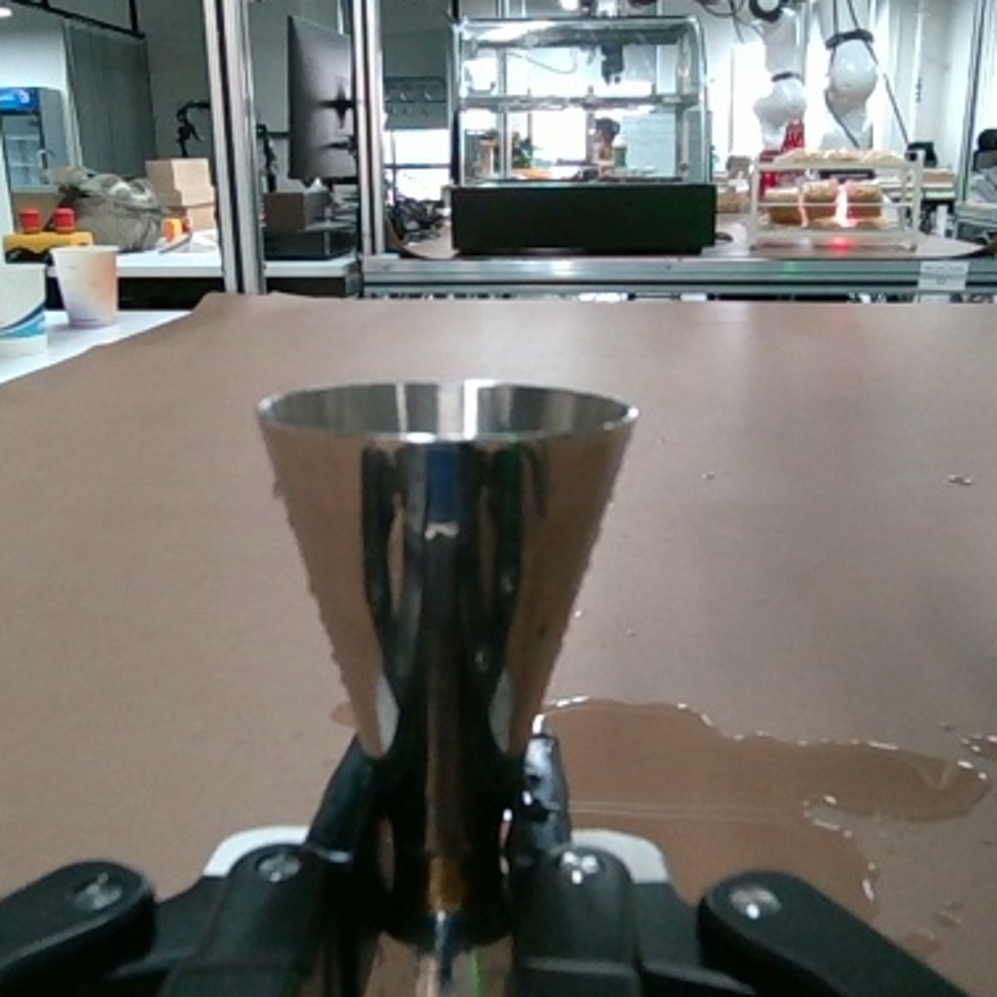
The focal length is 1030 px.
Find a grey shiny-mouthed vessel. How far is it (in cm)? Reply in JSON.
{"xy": [447, 507], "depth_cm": 10.2}
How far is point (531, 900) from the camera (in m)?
0.113
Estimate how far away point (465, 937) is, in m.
0.126
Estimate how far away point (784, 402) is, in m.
0.720
